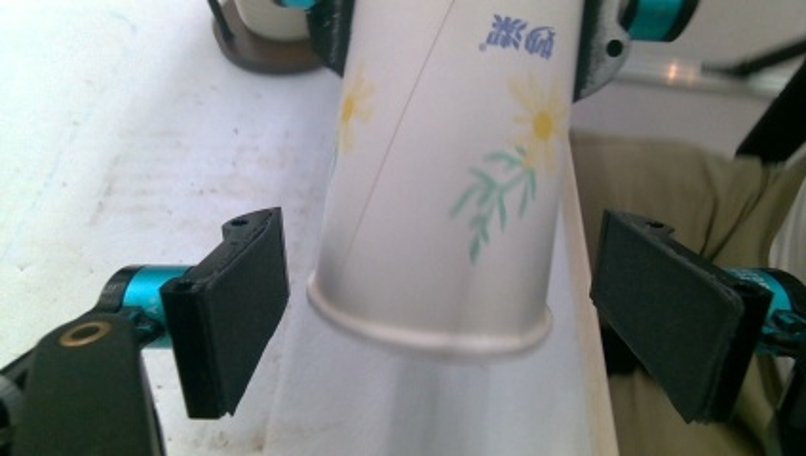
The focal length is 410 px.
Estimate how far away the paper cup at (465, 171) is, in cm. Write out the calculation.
True size ≈ 5.9 cm
Edge pixels: (336, 159), (559, 181)
Size in the image = sqrt((559 - 336)^2 + (181 - 159)^2) = 224 px
Depth = focal length * true size / size in the image = 410 * 5.9 / 224 = 10.8 cm
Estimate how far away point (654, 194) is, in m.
0.325
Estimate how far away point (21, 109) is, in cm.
27.1
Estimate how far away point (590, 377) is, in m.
0.189
